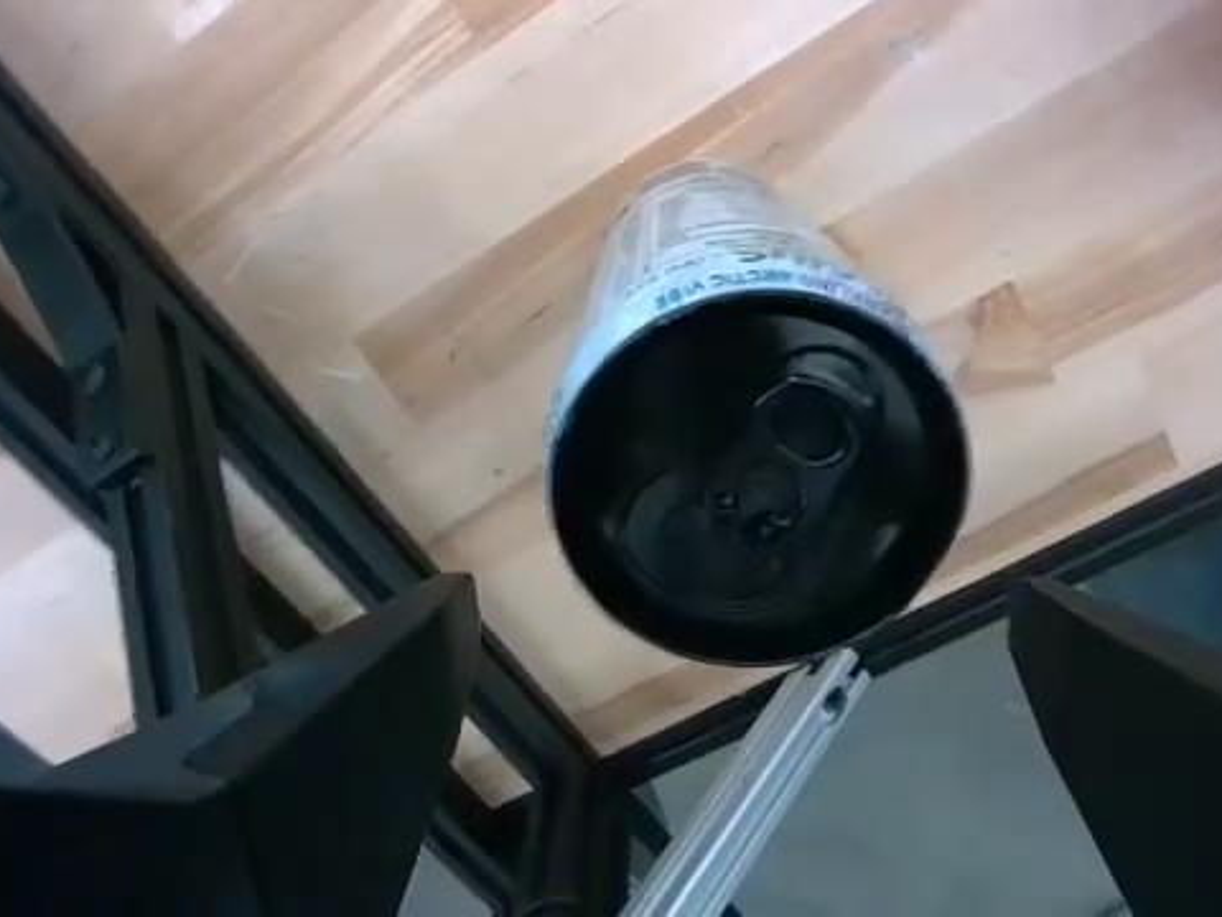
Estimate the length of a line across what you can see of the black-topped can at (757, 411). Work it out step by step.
Physical span ~ 5.0 cm
Edges: (589, 588), (876, 288)
Span in pixels = sqrt((876 - 589)**2 + (588 - 288)**2) = 415 px
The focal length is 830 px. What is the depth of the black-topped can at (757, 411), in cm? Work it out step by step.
Depth = focal length * physical span / span in pixels = 830 * 5.0 / 415 = 10.0 cm
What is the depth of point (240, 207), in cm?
23.7
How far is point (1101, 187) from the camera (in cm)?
23.8
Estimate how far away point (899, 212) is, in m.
0.241
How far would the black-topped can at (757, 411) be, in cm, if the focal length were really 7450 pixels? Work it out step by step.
Depth = focal length * physical span / span in pixels = 7450 * 5.0 / 415 = 89.8 cm
